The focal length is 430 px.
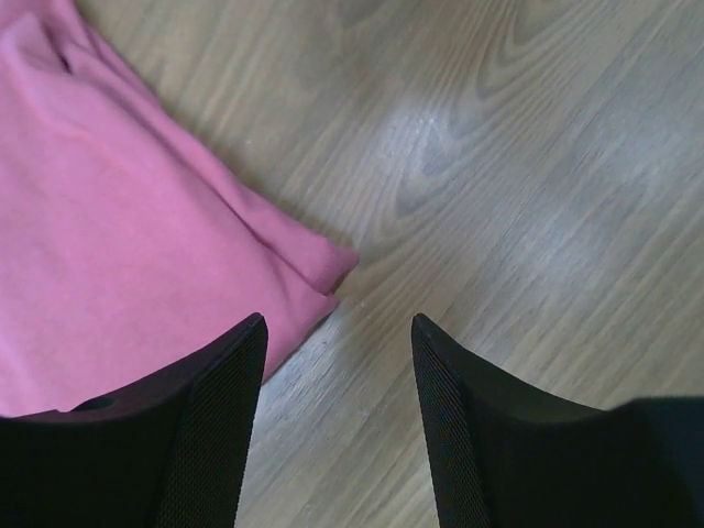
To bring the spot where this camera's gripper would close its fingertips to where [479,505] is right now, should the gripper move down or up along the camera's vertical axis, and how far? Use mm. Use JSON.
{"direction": "down", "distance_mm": 21}

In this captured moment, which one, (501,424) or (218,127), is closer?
(501,424)

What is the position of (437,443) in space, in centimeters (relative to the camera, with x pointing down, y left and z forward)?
(4.4, -2.1, 10.8)

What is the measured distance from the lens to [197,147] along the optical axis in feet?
0.614

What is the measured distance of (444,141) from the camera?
0.189m

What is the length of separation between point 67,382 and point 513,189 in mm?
216

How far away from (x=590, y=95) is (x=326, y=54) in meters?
0.115

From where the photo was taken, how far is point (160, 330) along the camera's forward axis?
18.9 centimetres

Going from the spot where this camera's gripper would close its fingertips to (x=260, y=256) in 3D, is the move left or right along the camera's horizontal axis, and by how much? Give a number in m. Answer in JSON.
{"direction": "left", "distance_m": 0.033}

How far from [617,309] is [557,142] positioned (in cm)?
7.7

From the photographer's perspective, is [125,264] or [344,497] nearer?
[125,264]

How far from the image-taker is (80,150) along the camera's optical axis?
0.619 ft

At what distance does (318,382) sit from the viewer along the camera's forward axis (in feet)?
0.680

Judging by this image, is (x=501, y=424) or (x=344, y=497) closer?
(x=501, y=424)

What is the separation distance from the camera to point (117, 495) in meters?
0.061

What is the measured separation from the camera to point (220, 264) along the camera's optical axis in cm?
18.4

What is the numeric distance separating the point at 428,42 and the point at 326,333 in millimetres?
139

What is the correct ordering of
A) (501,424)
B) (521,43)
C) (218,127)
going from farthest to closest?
(218,127), (521,43), (501,424)

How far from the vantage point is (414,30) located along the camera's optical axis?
0.614ft

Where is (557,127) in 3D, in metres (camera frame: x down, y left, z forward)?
(-0.061, -0.086, 0.182)

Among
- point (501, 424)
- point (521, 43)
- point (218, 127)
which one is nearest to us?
point (501, 424)

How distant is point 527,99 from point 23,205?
228 millimetres

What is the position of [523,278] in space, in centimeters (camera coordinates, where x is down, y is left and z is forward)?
(0.4, -7.4, 19.0)

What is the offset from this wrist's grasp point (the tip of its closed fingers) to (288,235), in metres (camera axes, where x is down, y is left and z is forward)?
(-0.033, 0.021, 0.031)

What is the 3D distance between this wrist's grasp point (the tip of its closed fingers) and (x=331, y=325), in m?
0.055

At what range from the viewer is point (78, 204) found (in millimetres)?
191

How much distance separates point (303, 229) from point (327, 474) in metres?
0.122
